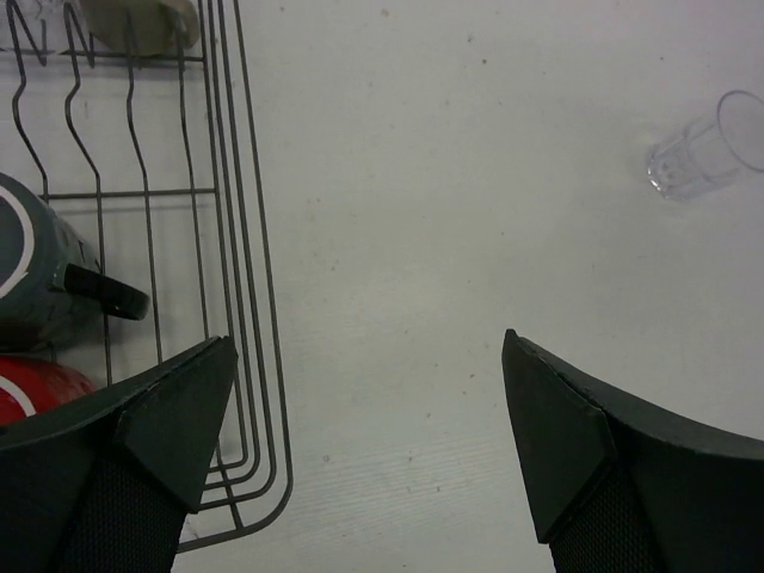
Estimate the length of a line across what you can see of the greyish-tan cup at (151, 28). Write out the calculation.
Actual size ~ 7.5 cm
Edges: (88, 28), (198, 28)
Size in pixels = 198 - 88 = 110 px
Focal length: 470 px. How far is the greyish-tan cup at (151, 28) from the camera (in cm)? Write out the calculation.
Distance from the camera = focal length * actual size / size in pixels = 470 * 7.5 / 110 = 32.0 cm
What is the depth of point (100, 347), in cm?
30.9
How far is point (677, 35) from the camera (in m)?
0.565
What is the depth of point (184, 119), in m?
0.361
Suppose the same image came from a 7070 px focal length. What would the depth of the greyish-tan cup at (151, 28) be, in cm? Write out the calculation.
Distance from the camera = focal length * actual size / size in pixels = 7070 * 7.5 / 110 = 482.0 cm
